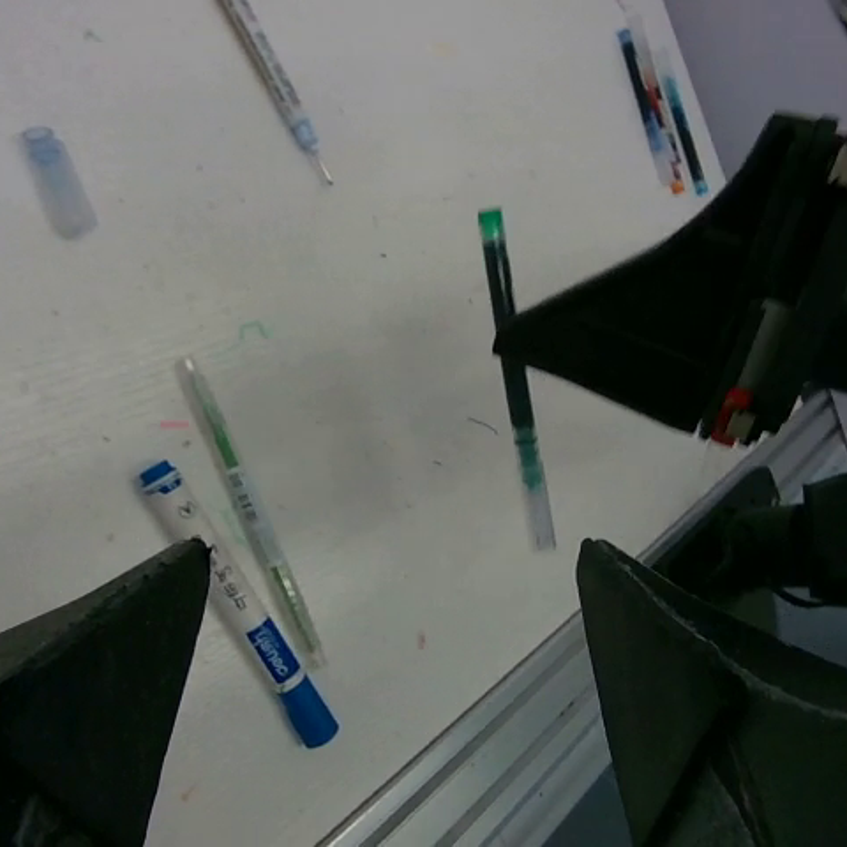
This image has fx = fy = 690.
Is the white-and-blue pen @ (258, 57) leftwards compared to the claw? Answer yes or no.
Yes.
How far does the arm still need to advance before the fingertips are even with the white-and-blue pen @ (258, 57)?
Approx. 297 millimeters.
